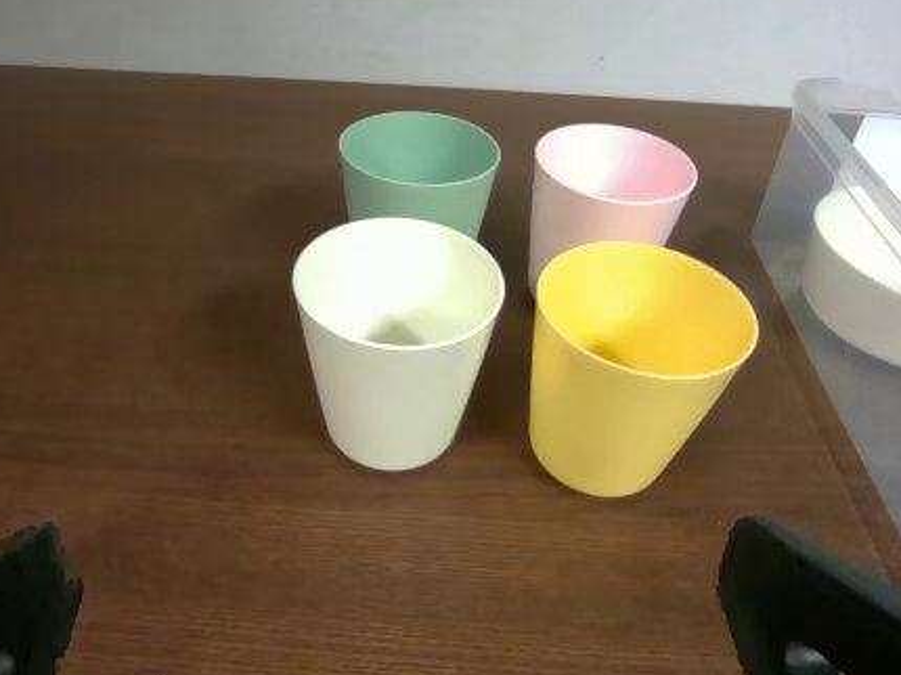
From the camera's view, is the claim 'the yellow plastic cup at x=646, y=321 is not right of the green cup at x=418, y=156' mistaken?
yes
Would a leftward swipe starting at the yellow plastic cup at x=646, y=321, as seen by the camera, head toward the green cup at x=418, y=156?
yes
